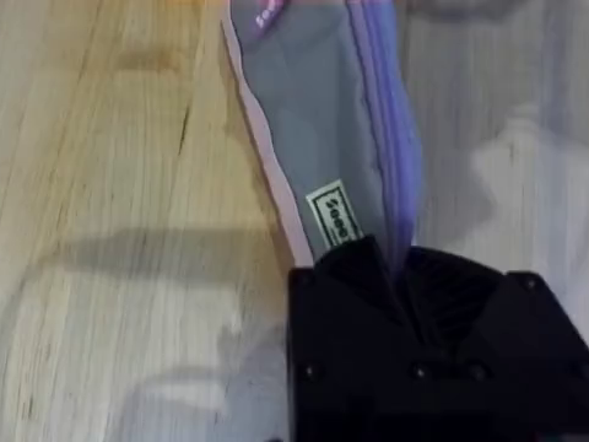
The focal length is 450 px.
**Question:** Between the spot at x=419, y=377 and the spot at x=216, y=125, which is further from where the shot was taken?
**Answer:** The spot at x=216, y=125 is the more distant one.

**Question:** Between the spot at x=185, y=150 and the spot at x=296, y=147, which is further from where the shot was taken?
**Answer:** The spot at x=185, y=150 is the more distant one.

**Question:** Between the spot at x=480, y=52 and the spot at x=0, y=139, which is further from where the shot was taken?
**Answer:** The spot at x=480, y=52 is the more distant one.

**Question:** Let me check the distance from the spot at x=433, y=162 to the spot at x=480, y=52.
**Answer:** About 8.7 cm apart.

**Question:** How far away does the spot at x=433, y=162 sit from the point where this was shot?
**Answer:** It's 29.1 cm away.

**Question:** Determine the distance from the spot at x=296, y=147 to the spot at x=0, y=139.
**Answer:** ~17.7 cm

